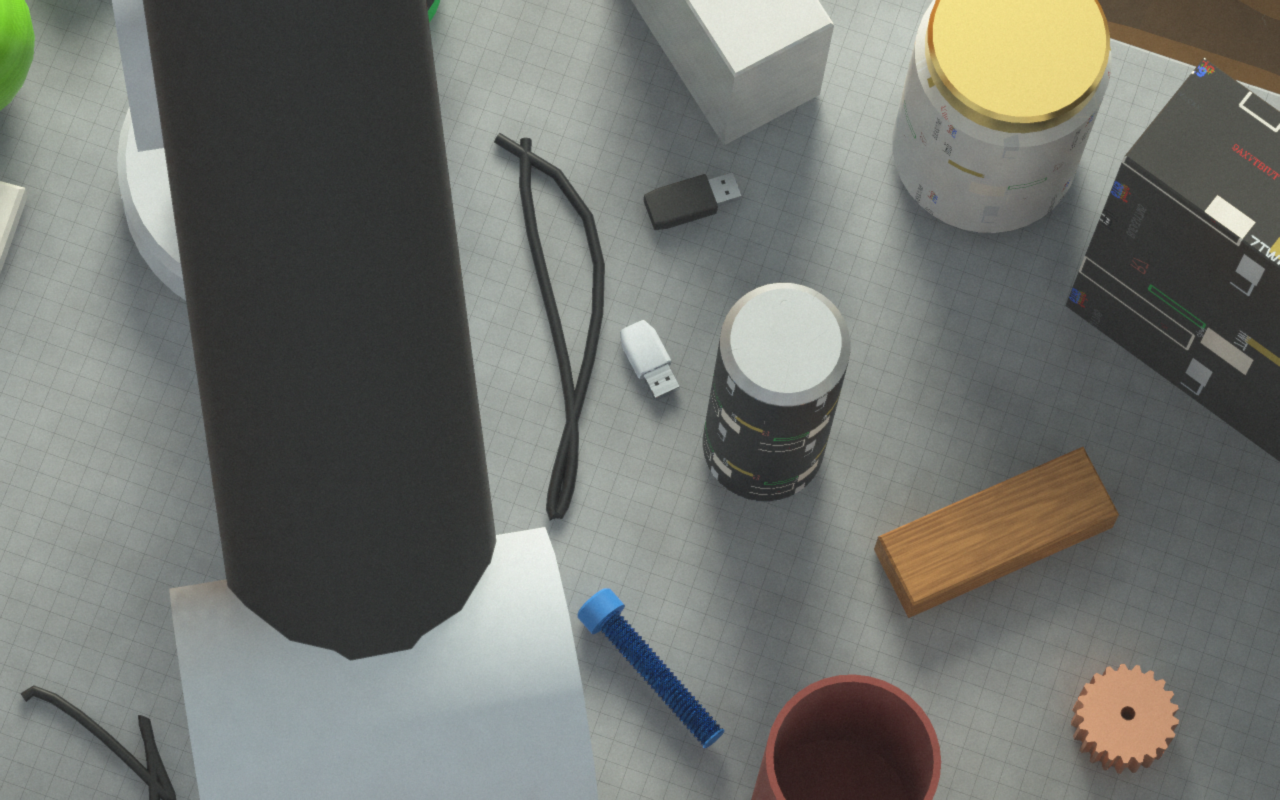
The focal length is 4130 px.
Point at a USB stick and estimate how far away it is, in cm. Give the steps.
Location: (690, 200)
Edges: (648, 212), (737, 185)
Apparent size = √((737 - 648)² + (212 - 185)²) = 93 px
Physical size ≈ 4.2 cm
Depth = focal length · physical size / apparent size = 4130 · 4.2 / 93 = 186.5 cm
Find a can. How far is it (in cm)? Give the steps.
Location: (775, 391)
Edges: (713, 380), (836, 404)
Apparent size = √((836 - 713)² + (404 - 380)²) = 125 px
Physical size ≈ 5.1 cm
Depth = focal length · physical size / apparent size = 4130 · 5.1 / 125 = 168.5 cm
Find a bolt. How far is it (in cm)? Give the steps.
Location: (648, 664)
Edges: (590, 599), (715, 740)
Apparent size = √((715 - 590)² + (740 - 599)²) = 188 px
Physical size ≈ 8.0 cm
Depth = focal length · physical size / apparent size = 4130 · 8.0 / 188 = 175.7 cm
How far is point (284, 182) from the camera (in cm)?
114.7
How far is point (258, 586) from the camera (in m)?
1.185
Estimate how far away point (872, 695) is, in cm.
167.6
